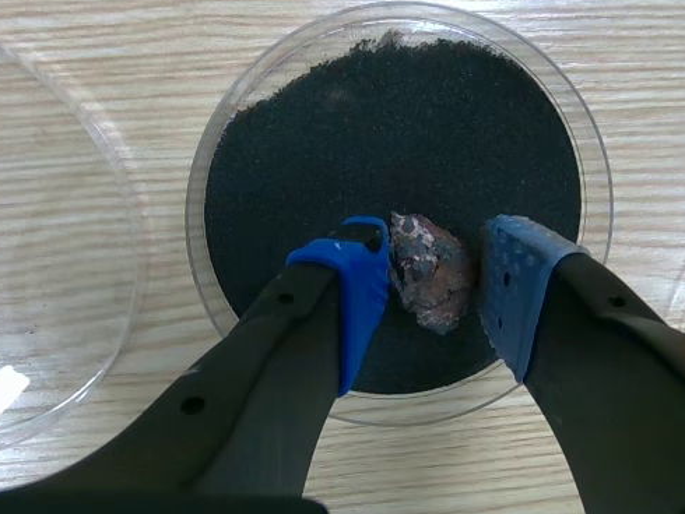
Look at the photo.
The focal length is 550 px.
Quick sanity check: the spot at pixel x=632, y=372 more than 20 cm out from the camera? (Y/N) N
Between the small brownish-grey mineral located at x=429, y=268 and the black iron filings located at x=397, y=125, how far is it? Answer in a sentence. From the black iron filings located at x=397, y=125 to the small brownish-grey mineral located at x=429, y=268 it is 3.8 cm.
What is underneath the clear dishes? a light wood-grain surface
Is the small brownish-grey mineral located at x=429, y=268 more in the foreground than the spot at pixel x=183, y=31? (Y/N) N
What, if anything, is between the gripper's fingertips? A rough, reddish-brown and grey rock-like piece is between the blue fingertips.
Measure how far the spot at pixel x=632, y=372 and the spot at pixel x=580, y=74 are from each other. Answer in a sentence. Going straight from the spot at pixel x=632, y=372 to the spot at pixel x=580, y=74 covers 6.9 cm.
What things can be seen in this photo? clear round dishes, black powder, a brownish rock, gripper fingers, a wood-grain surface
